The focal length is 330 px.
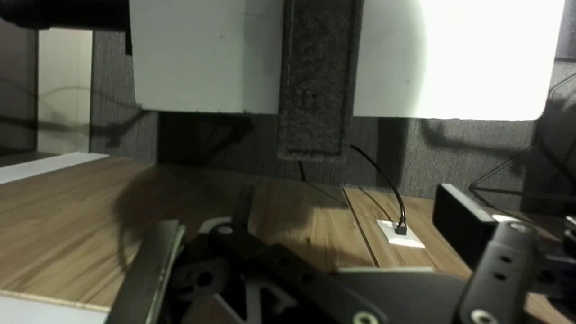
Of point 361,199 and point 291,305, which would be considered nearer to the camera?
point 291,305

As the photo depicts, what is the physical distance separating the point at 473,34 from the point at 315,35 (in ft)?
0.362

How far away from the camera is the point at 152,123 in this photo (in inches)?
51.87

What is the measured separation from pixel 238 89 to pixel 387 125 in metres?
1.078

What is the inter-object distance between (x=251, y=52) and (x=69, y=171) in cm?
103.7

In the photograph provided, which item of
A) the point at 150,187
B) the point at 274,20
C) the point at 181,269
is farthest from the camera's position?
the point at 150,187

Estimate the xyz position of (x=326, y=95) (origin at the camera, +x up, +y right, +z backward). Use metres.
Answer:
(0.043, 0.025, -0.213)

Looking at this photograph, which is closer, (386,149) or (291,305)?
(291,305)

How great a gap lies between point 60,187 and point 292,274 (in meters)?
0.993

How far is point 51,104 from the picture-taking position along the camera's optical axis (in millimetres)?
1314

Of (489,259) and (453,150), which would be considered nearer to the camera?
(489,259)

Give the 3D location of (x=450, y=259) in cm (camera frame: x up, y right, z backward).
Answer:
(-21.4, 35.7, -72.3)

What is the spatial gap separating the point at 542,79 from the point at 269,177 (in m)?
1.107

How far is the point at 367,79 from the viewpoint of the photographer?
0.780 ft

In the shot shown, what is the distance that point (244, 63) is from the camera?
0.802ft

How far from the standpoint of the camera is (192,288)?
0.115 m

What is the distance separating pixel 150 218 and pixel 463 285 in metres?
0.750

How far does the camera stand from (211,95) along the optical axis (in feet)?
0.823

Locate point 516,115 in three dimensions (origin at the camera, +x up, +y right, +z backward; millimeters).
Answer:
(33, 163, -234)

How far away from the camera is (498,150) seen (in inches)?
48.14

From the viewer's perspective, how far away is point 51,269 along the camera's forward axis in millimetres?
500

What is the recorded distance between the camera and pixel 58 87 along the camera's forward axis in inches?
51.32

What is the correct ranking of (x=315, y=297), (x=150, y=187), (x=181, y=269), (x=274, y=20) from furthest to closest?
(x=150, y=187), (x=274, y=20), (x=181, y=269), (x=315, y=297)
